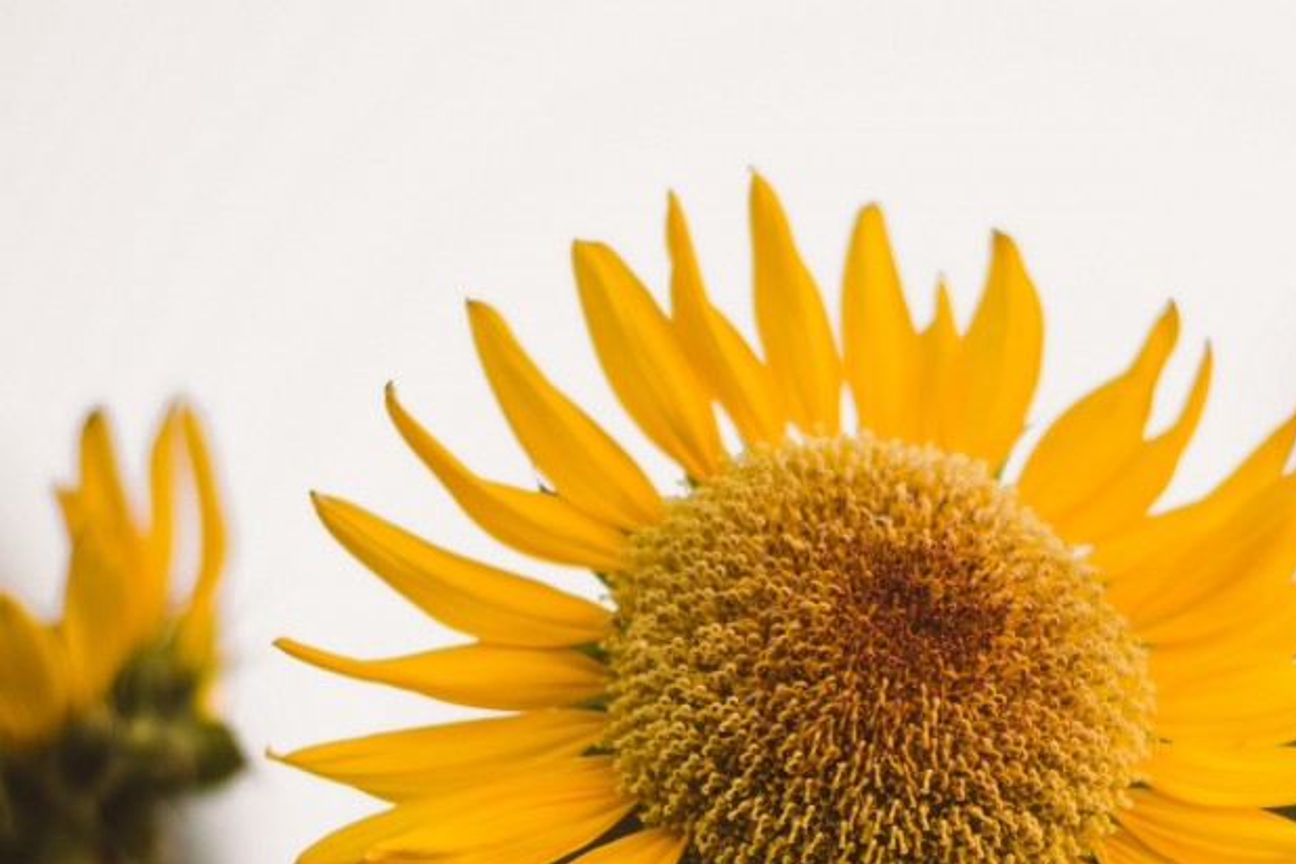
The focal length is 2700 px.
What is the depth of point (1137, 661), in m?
0.417
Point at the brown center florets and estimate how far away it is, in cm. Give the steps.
Pixel: (873, 684)
Endpoints: (617, 592), (1133, 772)
Apparent span = sqrt((1133 - 617)**2 + (772 - 592)**2) = 546 px
True span ~ 8.3 cm
Distance = focal length * true span / apparent span = 2700 * 8.3 / 546 = 41.0 cm
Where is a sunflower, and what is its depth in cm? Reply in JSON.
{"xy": [869, 716], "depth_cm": 41.0}
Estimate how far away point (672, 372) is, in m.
0.414
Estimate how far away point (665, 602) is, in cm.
41.3
